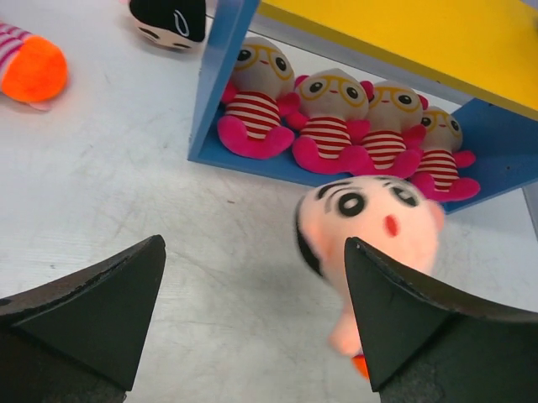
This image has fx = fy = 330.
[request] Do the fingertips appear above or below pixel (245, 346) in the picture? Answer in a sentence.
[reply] In the picture, the fingertips are above pixel (245, 346).
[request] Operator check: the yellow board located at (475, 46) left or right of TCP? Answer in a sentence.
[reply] For alignment with the yellow board located at (475, 46), the direction of travel is right.
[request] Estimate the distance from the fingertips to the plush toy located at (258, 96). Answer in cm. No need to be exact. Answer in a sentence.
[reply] The gap from the gripper tips to the plush toy located at (258, 96) is around 36 cm.
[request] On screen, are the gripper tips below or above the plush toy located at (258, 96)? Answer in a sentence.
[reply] The gripper tips appear below the plush toy located at (258, 96) in the 2D image.
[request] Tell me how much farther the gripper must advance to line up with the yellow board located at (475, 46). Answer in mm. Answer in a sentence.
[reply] The gripper's remaining advance to be level with the yellow board located at (475, 46) is 275 mm.
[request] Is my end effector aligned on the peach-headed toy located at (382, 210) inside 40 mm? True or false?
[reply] False.
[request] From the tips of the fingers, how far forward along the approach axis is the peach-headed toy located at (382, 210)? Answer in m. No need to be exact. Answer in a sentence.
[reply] Projected onto the approach axis, the distance from the fingertips to the peach-headed toy located at (382, 210) comes to 0.06 m.
